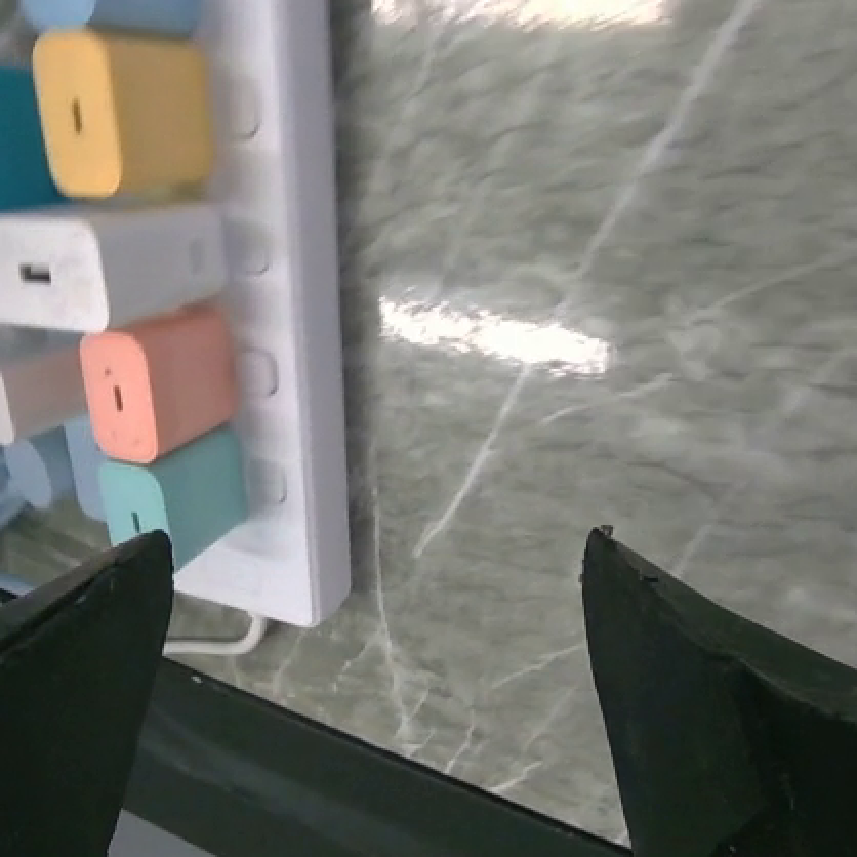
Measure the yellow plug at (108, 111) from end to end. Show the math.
True size ≈ 4.8 cm
Opposite edges: (42, 118), (208, 101)
Size in pixels = √((208 − 42)² + (118 − 101)²) = 167 px
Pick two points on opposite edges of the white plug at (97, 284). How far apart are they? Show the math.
True size ≈ 3.5 cm
Opposite edges: (94, 206), (99, 331)
Size in pixels = √((99 − 94)² + (331 − 206)²) = 125 px
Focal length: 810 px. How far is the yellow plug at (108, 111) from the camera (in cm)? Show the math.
Depth = focal length × true size ÷ size in pixels = 810 × 4.8 ÷ 167 = 23.3 cm
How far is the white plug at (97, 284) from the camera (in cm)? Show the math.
Depth = focal length × true size ÷ size in pixels = 810 × 3.5 ÷ 125 = 22.7 cm
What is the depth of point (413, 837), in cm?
36.8
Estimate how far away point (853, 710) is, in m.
0.072
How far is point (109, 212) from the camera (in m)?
0.228
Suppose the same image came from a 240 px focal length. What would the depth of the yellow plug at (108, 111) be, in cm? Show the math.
Depth = focal length × true size ÷ size in pixels = 240 × 4.8 ÷ 167 = 6.9 cm
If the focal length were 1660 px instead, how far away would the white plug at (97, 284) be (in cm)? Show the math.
Depth = focal length × true size ÷ size in pixels = 1660 × 3.5 ÷ 125 = 46.5 cm
